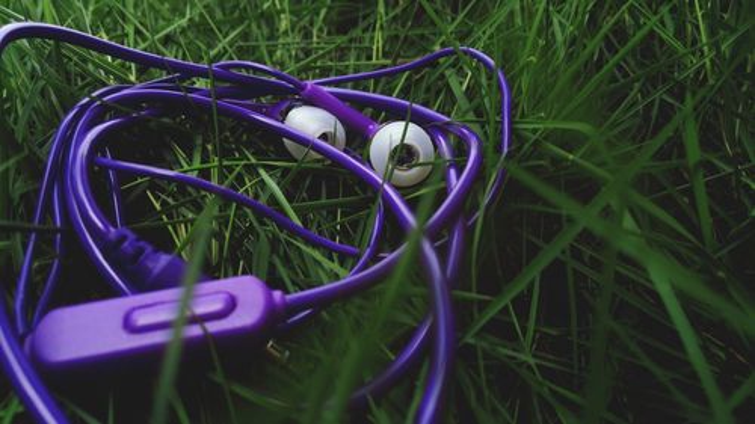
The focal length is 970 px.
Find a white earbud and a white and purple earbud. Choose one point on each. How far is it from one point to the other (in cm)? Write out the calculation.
White earbud: pixel (402, 153), depth ≈ 17.8 cm
White and purple earbud: pixel (314, 129), depth ≈ 18.1 cm
Difference across the image ≈ 1.7 cm
Depth difference = 18.1 - 17.8 = 0.3 cm
Distance = √(difference across the image² + depth difference²) = √(1.7² + 0.3²) = 1.7 cm
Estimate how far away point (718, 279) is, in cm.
15.7
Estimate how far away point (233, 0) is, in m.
0.231
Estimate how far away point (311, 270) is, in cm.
16.9
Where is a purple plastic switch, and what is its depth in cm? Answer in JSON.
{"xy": [153, 325], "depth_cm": 14.2}
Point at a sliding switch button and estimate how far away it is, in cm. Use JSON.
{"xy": [171, 313], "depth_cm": 14.3}
